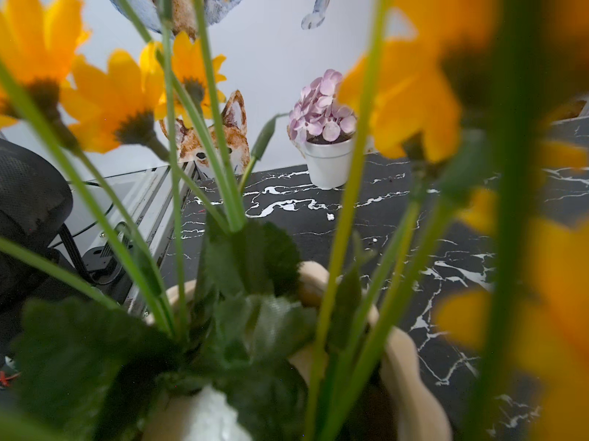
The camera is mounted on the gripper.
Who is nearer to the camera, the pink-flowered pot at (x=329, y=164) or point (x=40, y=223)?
point (x=40, y=223)
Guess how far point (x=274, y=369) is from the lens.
7.1 centimeters
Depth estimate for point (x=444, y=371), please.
15.9 centimeters
